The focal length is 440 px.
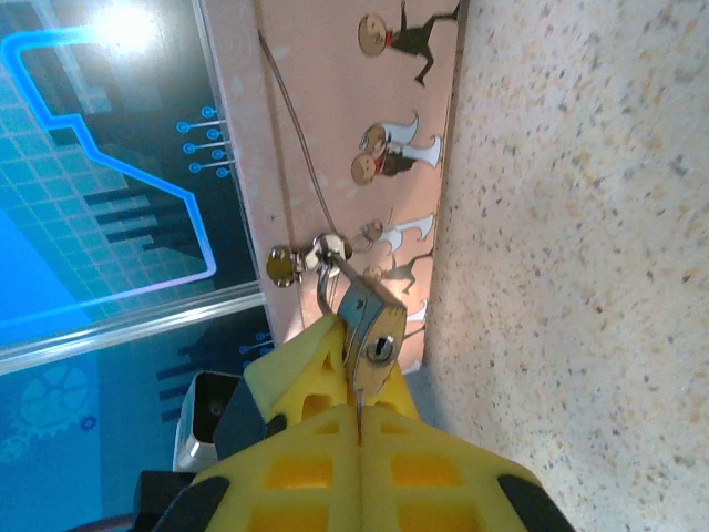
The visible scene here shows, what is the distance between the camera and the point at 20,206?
632mm

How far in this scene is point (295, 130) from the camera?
0.157 m

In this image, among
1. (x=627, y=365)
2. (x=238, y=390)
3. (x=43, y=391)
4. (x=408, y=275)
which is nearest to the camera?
(x=627, y=365)

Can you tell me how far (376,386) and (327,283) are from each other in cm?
7.6

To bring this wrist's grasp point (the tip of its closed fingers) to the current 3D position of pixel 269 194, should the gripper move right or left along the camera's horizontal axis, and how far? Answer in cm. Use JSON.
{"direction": "left", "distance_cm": 3.5}

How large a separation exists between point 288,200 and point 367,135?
0.129ft

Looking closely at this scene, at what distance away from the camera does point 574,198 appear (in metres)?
0.128

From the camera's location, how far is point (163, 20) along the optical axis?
20.35 inches

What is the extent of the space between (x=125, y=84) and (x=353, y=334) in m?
0.581

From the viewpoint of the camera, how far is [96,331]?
2.828ft

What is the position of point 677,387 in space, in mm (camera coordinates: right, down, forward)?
(83, 30, 111)

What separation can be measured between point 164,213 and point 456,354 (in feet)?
2.110

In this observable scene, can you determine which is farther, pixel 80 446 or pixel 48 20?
pixel 80 446

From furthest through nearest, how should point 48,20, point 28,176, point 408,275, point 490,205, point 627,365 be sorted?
point 28,176, point 48,20, point 408,275, point 490,205, point 627,365

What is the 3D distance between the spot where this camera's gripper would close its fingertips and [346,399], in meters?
0.039

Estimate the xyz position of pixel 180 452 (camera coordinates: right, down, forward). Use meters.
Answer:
(-0.079, 0.081, 0.192)

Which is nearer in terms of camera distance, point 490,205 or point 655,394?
point 655,394

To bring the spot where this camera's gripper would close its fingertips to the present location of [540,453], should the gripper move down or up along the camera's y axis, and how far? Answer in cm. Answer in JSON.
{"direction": "down", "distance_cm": 4.2}

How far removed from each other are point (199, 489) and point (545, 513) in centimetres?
4.7

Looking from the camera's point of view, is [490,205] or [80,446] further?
[80,446]

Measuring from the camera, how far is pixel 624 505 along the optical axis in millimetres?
140

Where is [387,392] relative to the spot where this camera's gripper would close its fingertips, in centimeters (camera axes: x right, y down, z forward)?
(0.9, 0.4, 4.5)

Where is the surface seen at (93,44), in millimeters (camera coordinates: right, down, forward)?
(-313, -269, 512)

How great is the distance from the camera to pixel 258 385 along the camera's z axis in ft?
0.445

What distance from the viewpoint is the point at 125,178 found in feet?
2.162

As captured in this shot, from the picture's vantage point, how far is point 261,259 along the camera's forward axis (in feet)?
0.609
